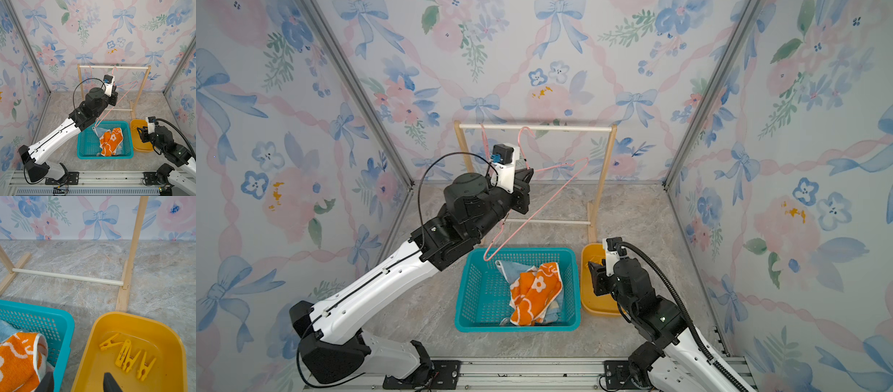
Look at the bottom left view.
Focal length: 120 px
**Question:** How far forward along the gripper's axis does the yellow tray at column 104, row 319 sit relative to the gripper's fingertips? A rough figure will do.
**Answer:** 18 centimetres

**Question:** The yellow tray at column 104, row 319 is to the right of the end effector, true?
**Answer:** yes

